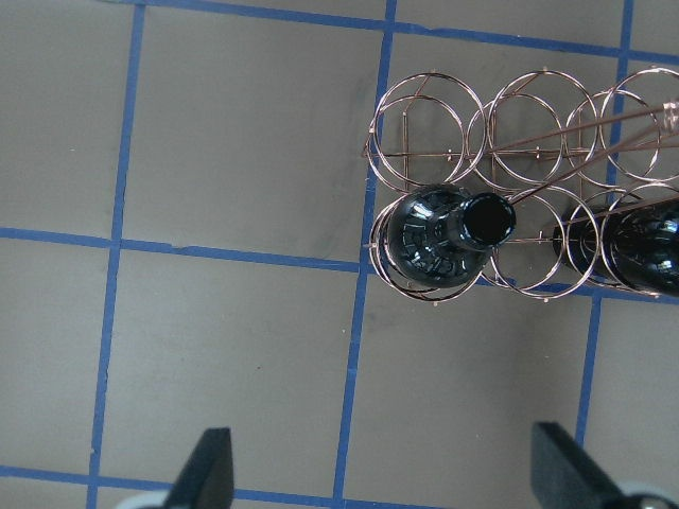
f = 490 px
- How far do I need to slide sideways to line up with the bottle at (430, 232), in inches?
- Right by 1.7 in
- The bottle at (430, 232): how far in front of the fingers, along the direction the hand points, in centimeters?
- ~15.2 cm
